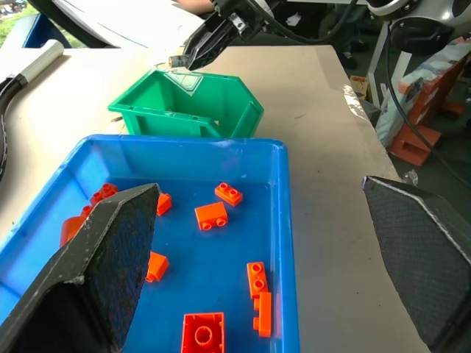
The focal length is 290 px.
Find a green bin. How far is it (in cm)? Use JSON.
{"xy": [169, 103], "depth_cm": 43.9}
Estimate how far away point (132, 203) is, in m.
0.077
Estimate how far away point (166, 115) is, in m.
0.331
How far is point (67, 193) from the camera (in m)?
0.291
